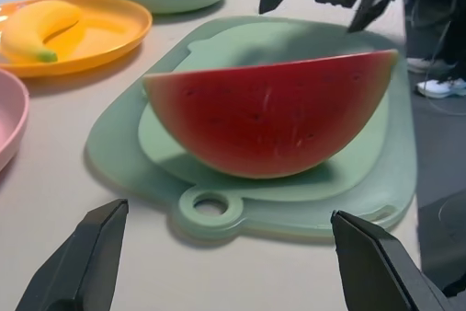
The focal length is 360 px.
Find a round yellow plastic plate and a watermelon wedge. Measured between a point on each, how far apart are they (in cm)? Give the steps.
Round yellow plastic plate: pixel (112, 27), depth ≈ 41.1 cm
Watermelon wedge: pixel (271, 120), depth ≈ 18.9 cm
Difference across the image ≈ 20.6 cm
Depth difference = 41.1 − 18.9 = 22.2 cm
Straight-line distance = √(difference across the image² + depth difference²) = √(20.6² + 22.2²) = 30.3 cm
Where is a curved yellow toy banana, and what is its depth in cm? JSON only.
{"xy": [35, 22], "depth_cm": 34.3}
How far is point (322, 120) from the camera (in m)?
0.190
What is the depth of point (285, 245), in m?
0.184
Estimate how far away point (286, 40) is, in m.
0.385
